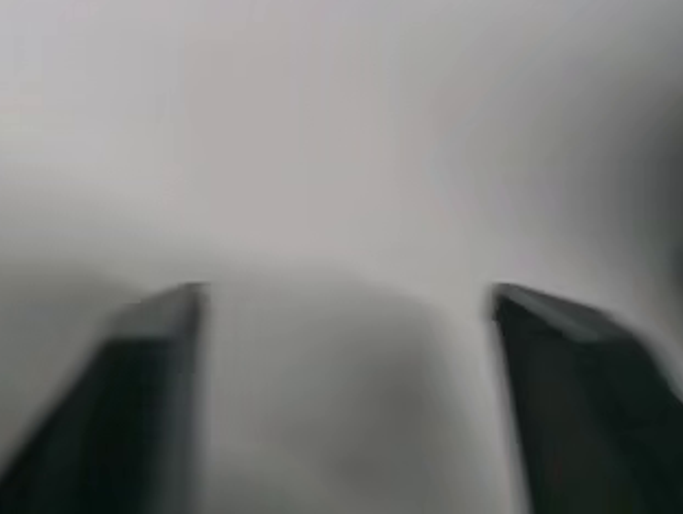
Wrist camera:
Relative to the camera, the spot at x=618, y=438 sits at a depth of 73 millimeters.
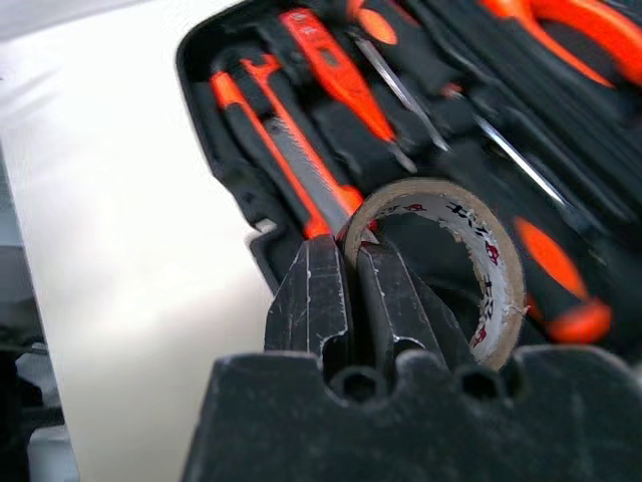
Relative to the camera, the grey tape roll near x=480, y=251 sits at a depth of 128 millimeters.
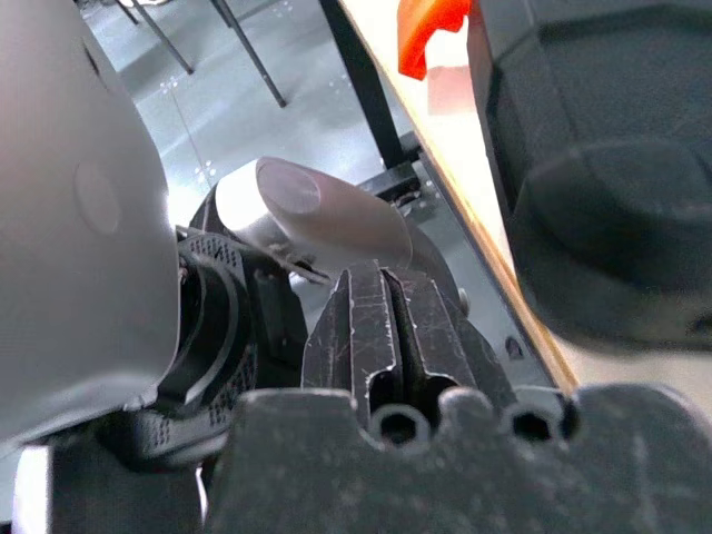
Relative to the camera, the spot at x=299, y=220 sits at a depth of 326 millimeters.
